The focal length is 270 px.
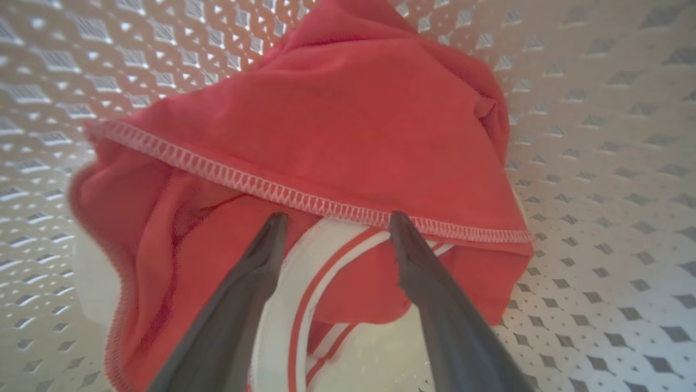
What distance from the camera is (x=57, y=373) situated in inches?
5.23

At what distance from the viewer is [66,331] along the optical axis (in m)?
0.135

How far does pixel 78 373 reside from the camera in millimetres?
137
